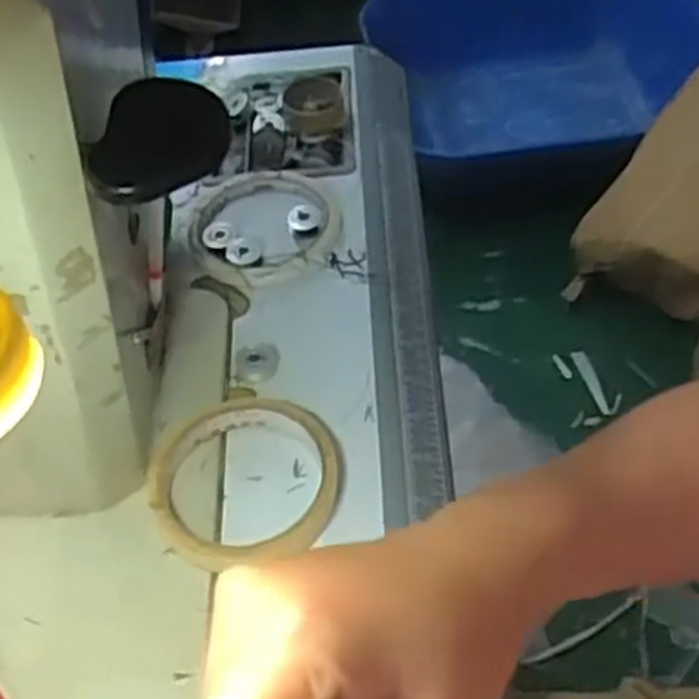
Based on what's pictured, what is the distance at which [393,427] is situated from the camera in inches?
19.49

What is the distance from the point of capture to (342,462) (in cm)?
47.3

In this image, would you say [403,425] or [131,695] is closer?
[131,695]

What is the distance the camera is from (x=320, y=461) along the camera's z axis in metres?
0.47

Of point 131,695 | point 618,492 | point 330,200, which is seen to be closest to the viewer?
point 618,492

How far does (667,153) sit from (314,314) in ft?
3.13

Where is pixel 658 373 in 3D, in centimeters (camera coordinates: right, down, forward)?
(45.4, 3.6, 140.6)

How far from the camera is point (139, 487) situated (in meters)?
0.47

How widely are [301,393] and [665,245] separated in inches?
38.11

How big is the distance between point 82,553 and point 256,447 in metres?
0.10

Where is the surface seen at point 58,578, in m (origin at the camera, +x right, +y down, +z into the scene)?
(-0.135, 0.106, 0.435)

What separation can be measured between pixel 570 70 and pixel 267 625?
1.79 m

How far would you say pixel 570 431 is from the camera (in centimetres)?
141.0

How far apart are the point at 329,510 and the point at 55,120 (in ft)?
0.76

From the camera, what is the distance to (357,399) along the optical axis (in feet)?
1.64

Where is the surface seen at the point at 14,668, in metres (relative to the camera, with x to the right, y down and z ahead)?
(-0.145, 0.138, 0.404)

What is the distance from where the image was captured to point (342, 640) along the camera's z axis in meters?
0.21

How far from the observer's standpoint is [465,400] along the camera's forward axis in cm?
146.3

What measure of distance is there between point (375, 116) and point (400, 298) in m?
0.15

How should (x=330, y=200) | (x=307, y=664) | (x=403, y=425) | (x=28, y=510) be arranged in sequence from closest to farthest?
(x=307, y=664), (x=28, y=510), (x=403, y=425), (x=330, y=200)

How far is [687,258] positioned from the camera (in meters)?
1.32

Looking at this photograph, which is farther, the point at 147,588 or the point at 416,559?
the point at 147,588

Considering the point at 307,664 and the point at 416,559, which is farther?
the point at 416,559
